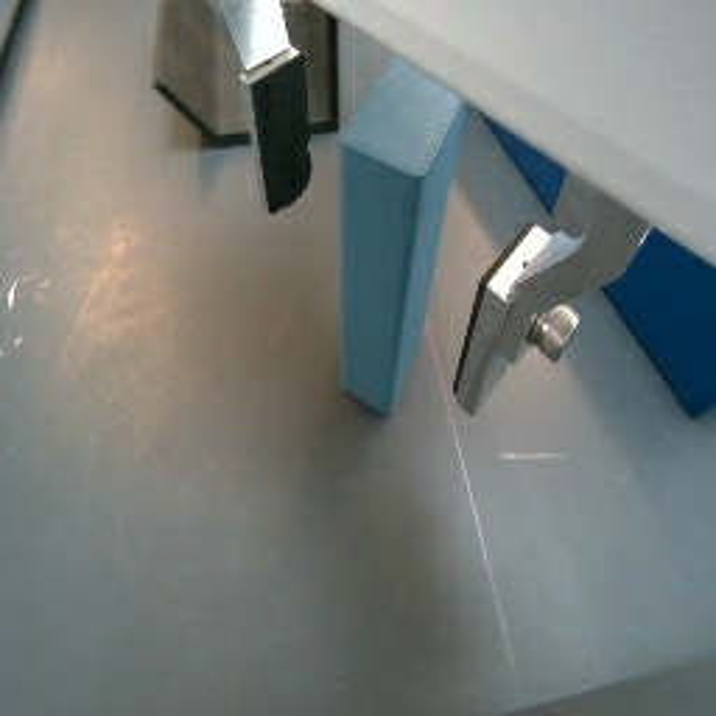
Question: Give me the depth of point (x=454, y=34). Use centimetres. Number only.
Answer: 7.1

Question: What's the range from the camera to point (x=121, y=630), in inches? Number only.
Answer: 6.3

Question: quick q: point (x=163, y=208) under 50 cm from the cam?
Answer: yes

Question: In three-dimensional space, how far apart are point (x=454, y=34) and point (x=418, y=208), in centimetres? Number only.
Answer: 5.2

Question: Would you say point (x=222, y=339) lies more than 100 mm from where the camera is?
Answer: yes

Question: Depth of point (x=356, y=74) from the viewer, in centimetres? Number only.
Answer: 30.9

